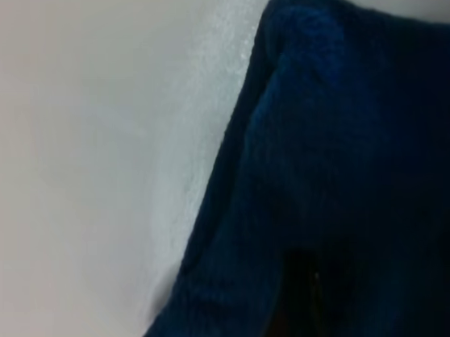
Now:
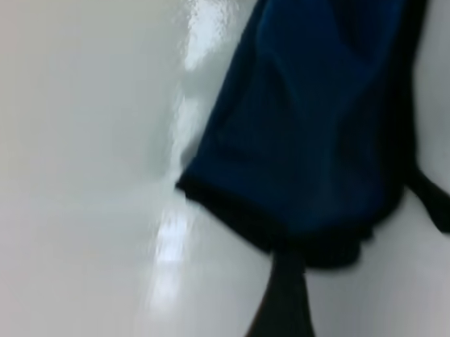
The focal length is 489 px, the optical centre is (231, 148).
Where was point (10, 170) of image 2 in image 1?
out of view
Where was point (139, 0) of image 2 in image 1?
out of view
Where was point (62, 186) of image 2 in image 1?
out of view
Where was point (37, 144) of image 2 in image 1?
out of view
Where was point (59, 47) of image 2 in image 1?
out of view
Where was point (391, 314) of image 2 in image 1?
out of view
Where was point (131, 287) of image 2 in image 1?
out of view
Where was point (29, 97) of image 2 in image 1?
out of view
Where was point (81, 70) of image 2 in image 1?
out of view
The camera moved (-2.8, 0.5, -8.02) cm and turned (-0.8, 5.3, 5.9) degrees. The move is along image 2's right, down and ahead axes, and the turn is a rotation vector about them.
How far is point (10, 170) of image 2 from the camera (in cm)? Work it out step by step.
Match in image 1: out of view, so can't triangulate
Estimated depth ≈ 22.3 cm
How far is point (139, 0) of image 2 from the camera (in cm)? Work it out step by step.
Match in image 1: out of view, so can't triangulate
Estimated depth ≈ 19.8 cm
